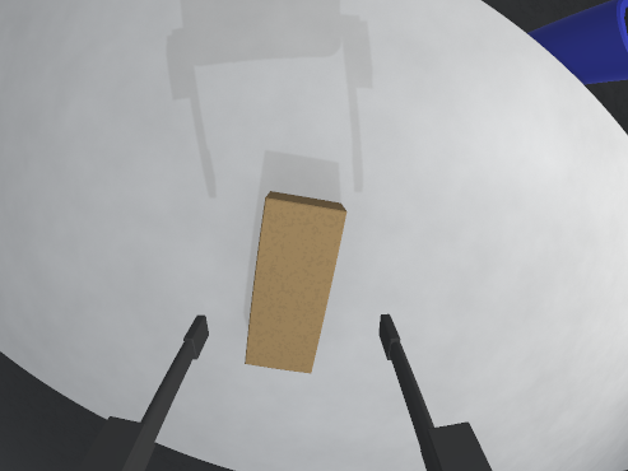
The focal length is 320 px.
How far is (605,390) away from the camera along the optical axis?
0.987 feet

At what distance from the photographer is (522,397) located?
28.3 centimetres

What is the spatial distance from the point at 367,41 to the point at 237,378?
284 mm

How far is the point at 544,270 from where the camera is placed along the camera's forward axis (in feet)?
0.79

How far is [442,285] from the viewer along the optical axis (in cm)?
23.9

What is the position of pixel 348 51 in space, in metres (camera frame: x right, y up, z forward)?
(0.023, 0.123, 0.192)

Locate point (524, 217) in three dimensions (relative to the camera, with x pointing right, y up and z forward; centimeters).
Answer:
(17.2, 1.6, 22.6)

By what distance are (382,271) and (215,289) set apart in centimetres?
12.5

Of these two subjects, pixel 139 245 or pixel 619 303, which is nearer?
pixel 139 245

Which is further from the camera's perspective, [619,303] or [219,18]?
[619,303]

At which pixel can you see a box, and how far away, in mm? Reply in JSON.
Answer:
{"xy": [292, 280], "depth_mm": 199}

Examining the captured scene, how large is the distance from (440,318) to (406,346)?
3.6cm

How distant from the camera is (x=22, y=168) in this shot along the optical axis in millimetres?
200

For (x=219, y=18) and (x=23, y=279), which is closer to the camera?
(x=219, y=18)

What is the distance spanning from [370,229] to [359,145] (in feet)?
0.19

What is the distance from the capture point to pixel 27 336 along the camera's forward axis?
0.802ft

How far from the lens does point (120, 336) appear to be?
24.4 cm

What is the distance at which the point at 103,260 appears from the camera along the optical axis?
22.5 cm
